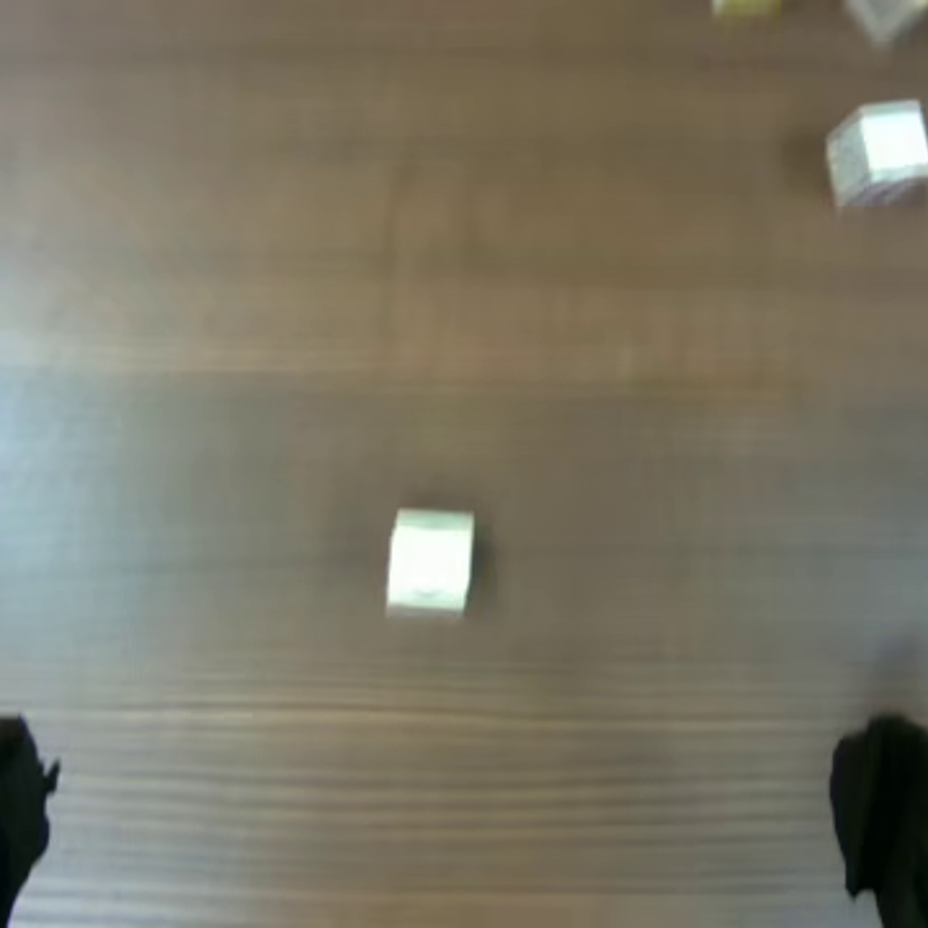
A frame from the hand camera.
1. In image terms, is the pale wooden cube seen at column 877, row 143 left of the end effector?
No.
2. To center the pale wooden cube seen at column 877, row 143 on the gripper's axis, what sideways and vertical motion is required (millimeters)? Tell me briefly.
You'd move 189 millimeters right and 39 millimeters up.
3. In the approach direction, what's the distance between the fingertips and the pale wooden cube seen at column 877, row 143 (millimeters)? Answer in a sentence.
For the fingertips to be even with the pale wooden cube seen at column 877, row 143, the arm must advance 327 millimeters.
